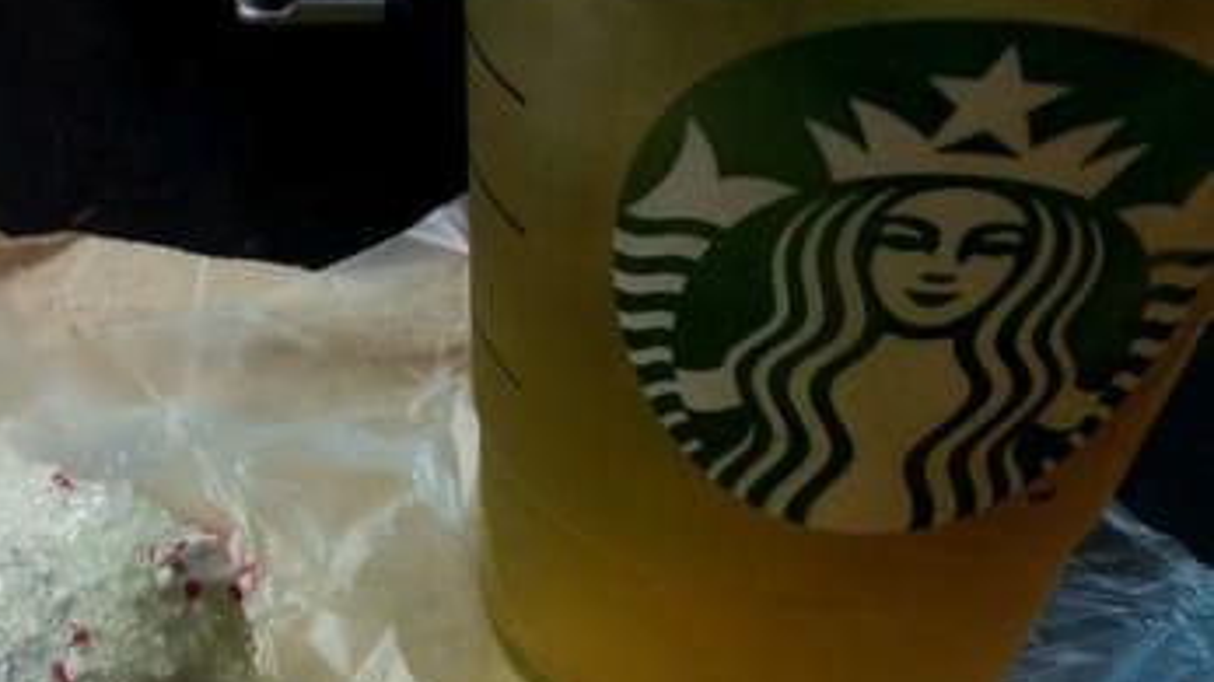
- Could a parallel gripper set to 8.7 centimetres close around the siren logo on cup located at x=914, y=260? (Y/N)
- Y
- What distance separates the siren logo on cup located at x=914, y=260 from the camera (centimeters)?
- It's 27.4 centimetres away.
